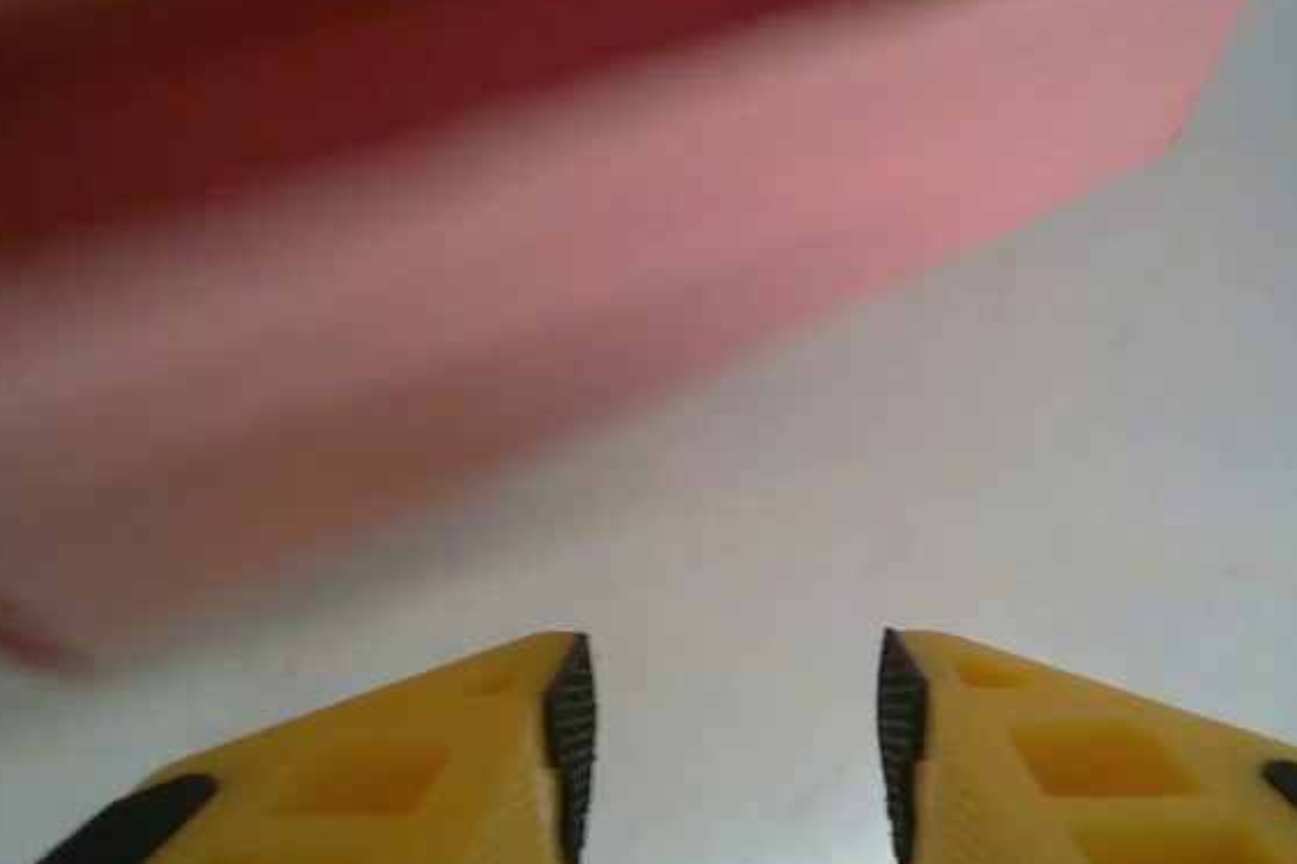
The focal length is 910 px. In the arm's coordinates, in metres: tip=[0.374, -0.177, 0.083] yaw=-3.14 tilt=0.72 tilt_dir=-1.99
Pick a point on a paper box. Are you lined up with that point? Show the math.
Paper box: at (427, 120)
Going straight down, the gripper lands at: (608, 617)
Error right in the image ≈ -0.034 m
Error up in the image ≈ 0.084 m
Image right, in the arm's axes = (cos(yaw), sin(yaw)) = (cos(-3.14), sin(-3.14)) = (-1.000, -0.002)
Image up, in the arm's axes = (-sin(yaw), cos(yaw)) = (0.002, -1.000)
Move = error right × image right + error up × image up = -0.034 × (-1.000, -0.002) + 0.084 × (0.002, -1.000) = (0.034, -0.084) m
Target = tip + move = (0.374, -0.177) + (0.034, -0.084) = (0.408, -0.261) m
Distance to move = √(0.034² + (-0.084)²) = 0.091 m
Lined up (within 0.02 m)? 0.091 ≥ 0.02, so no
